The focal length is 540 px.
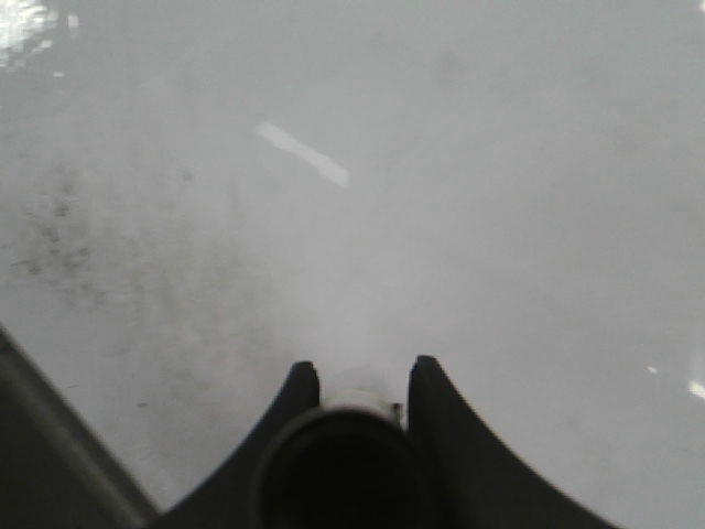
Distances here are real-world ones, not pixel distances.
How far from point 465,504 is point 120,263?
8.27 inches

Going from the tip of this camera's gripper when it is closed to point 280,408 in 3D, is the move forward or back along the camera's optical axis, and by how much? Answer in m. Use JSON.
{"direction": "back", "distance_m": 0.026}

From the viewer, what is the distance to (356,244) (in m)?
0.19

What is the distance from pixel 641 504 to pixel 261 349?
0.13 meters

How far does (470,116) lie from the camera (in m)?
0.18

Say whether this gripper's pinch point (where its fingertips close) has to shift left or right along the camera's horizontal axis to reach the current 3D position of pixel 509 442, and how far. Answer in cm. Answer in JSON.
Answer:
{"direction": "right", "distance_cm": 4.6}

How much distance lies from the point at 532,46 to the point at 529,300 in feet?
0.26

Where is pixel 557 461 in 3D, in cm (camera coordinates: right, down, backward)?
(5.9, 6.0, -15.8)

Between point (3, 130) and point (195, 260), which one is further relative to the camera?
point (3, 130)

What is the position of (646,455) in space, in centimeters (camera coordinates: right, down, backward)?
(7.9, 5.5, -14.9)

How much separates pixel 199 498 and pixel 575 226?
5.17 inches

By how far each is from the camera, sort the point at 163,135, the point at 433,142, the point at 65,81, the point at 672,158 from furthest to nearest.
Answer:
the point at 65,81 > the point at 163,135 > the point at 433,142 > the point at 672,158

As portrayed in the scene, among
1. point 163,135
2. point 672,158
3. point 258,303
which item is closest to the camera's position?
point 672,158

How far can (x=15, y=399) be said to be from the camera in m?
0.25

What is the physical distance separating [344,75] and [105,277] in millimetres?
138

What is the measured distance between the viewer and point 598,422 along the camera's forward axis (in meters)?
0.15

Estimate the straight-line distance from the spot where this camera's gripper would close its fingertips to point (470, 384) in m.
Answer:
0.07

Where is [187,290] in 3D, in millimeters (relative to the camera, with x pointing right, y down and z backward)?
(-69, 15, -221)

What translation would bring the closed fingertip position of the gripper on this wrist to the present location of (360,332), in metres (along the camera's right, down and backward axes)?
(0.001, -0.004, -0.070)

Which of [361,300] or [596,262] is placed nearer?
[596,262]

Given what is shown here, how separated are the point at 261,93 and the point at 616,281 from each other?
0.14 metres

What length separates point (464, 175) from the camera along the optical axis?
6.93 inches

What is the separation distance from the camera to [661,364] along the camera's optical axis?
0.489ft

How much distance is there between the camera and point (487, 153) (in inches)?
6.83

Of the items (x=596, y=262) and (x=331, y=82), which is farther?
(x=331, y=82)

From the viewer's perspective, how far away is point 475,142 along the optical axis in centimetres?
17.5

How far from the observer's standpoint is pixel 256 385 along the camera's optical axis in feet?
0.67
